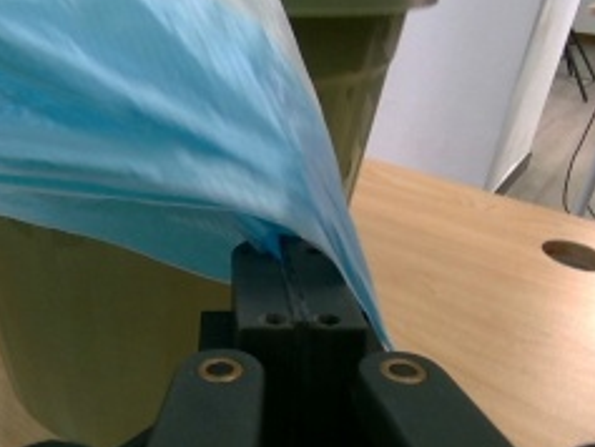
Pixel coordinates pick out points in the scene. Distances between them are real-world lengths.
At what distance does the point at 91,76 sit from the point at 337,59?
8.7 centimetres

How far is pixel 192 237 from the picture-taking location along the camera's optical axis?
133 millimetres

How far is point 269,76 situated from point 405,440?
0.263 ft

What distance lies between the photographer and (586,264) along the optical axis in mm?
452

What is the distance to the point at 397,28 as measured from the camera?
0.628 feet

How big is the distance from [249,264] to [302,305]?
2.2 cm

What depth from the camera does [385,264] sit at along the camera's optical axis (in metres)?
0.41

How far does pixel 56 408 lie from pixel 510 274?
32.7cm

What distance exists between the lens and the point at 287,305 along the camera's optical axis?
87mm

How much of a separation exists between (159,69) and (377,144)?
1.91 m

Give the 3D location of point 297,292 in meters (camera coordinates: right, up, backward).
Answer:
(0.000, -0.012, -0.091)

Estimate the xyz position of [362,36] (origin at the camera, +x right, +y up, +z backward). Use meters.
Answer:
(0.019, 0.057, -0.173)

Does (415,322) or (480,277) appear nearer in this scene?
(415,322)

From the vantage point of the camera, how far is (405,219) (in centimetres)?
48.3

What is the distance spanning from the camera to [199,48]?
107 millimetres

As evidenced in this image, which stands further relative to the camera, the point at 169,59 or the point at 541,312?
the point at 541,312

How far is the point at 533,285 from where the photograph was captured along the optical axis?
41.0 cm

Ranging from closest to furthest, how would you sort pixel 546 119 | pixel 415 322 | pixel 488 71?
pixel 415 322 → pixel 488 71 → pixel 546 119

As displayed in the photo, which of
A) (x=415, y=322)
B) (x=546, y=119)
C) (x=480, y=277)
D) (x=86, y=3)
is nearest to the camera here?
(x=86, y=3)

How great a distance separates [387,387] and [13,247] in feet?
0.52

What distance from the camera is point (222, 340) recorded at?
3.55 inches

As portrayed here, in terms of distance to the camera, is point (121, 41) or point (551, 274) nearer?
point (121, 41)

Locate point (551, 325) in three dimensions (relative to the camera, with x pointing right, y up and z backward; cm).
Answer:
(16.0, -6.5, -36.7)
